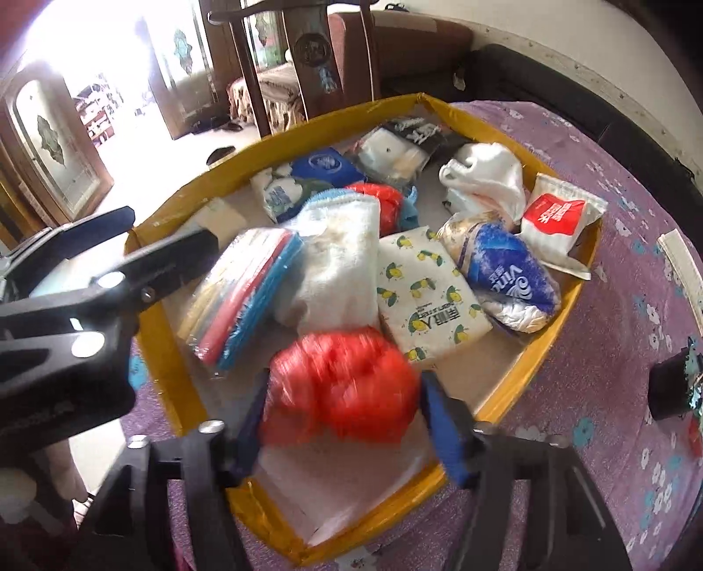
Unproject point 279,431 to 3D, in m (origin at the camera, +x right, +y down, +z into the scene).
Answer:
(-0.027, 0.051, 0.096)

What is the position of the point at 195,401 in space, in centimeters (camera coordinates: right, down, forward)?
(-8.1, 5.2, 12.1)

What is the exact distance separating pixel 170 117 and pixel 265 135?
2.391 metres

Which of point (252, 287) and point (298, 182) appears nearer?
point (252, 287)

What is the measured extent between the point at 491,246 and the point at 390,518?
145mm

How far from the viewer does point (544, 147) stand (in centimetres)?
27.8

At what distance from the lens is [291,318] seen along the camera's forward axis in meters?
0.135

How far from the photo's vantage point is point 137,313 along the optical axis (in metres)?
0.063

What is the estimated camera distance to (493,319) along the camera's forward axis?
13.9 cm

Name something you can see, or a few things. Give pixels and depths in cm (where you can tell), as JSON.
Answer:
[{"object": "yellow tray", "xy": [567, 316], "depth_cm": 11.0}, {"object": "table", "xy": [615, 417]}]

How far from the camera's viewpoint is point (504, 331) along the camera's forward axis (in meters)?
0.135

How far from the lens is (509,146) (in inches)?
7.44

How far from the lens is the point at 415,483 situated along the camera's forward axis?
94 millimetres

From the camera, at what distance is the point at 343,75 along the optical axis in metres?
0.828

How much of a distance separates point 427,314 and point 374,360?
0.135 ft

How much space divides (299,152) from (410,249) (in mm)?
142

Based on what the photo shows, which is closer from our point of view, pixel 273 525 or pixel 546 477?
pixel 546 477

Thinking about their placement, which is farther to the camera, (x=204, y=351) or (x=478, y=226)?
(x=478, y=226)
